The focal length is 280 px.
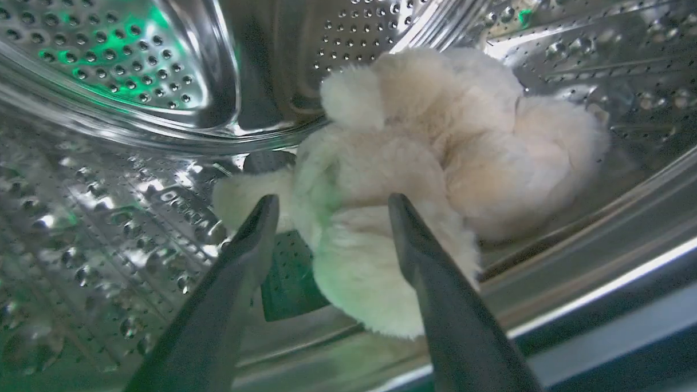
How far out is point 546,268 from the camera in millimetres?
123

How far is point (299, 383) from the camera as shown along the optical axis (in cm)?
10.7

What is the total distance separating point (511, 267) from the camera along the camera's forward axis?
5.21 inches

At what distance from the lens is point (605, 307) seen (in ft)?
0.331

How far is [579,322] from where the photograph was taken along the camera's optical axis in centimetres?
10.3

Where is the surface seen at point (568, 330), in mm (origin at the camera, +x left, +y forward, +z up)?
(-81, 103, -50)

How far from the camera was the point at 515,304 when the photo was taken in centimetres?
11.5

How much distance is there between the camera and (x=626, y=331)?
0.317 feet

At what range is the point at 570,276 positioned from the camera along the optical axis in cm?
11.4

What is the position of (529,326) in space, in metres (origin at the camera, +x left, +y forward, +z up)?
(-0.068, 0.106, -0.049)

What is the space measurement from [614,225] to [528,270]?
0.042 metres

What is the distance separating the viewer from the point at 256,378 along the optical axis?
10.9 centimetres

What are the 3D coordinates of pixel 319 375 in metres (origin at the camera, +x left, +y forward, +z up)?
(0.011, 0.110, -0.070)
